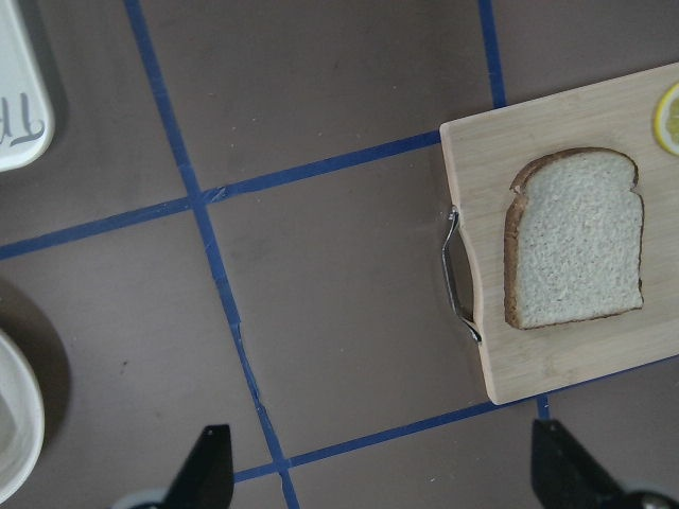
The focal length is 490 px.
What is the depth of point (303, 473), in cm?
43.3
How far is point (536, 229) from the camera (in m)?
0.374
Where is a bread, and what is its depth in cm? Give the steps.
Position in the image: (574, 222)
Edge pixels: (573, 148), (573, 320)
Size in pixels = 320 - 148 = 172 px
Real size ~ 13.4 cm
Depth = focal length * real size / size in pixels = 490 * 13.4 / 172 = 38.2 cm
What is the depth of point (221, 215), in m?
0.369
